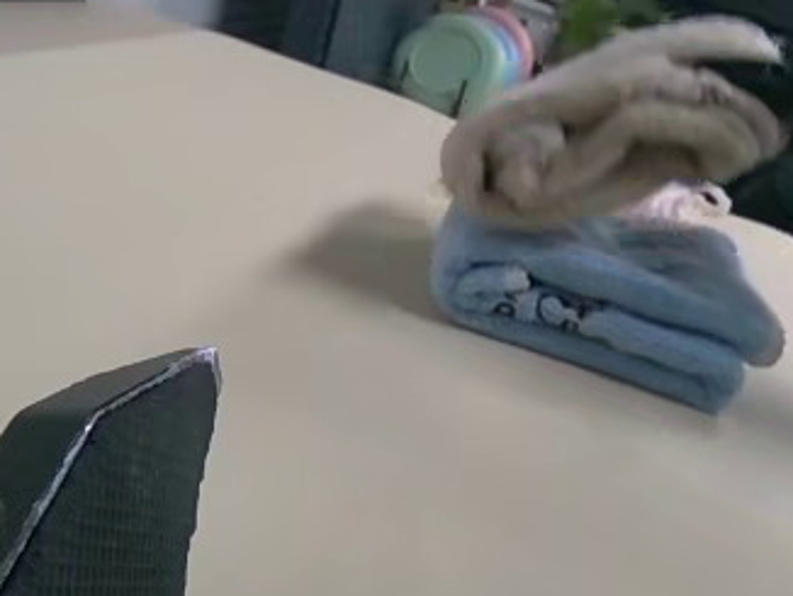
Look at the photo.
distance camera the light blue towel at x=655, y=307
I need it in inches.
approx. 15.5in
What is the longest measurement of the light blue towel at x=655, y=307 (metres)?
approx. 0.151m
